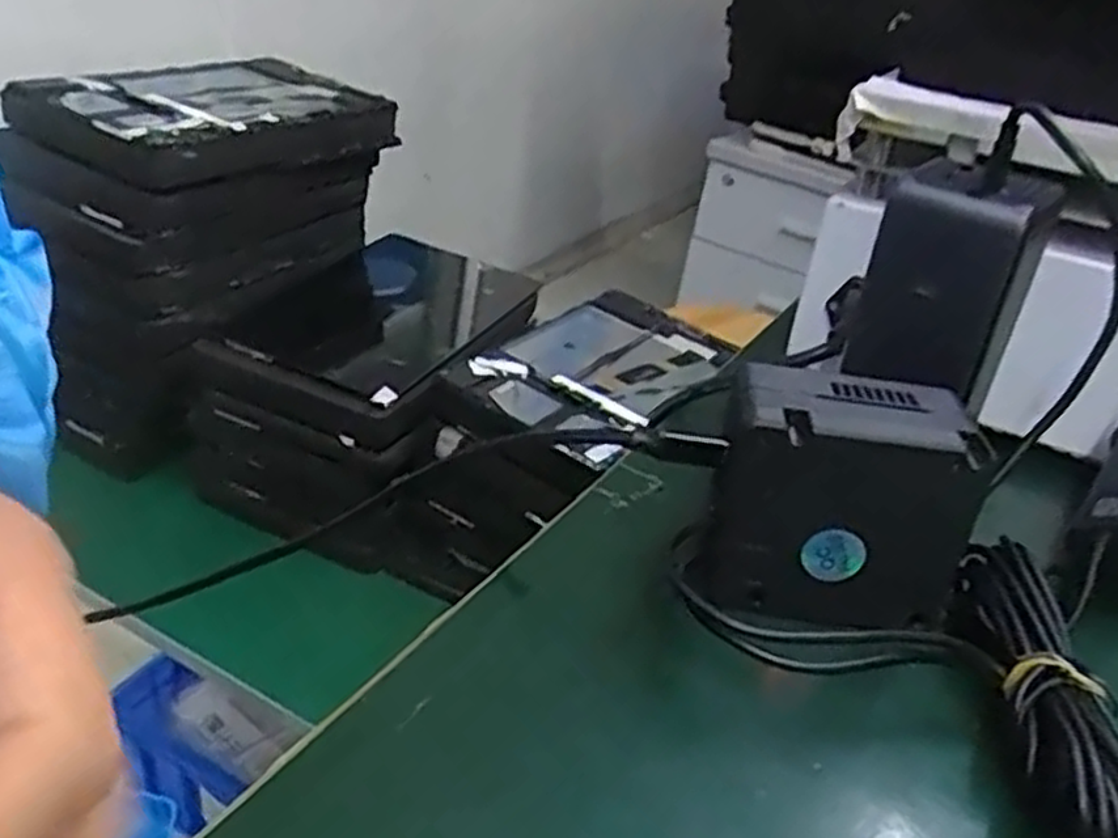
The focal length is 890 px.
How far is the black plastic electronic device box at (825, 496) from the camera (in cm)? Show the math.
Opposite edges: (715, 470), (977, 520)
Real size ≈ 8.9 cm
Size in pixels = √((977 − 715)² + (520 − 470)²) = 267 px
Distance = focal length × real size / size in pixels = 890 × 8.9 / 267 = 29.7 cm
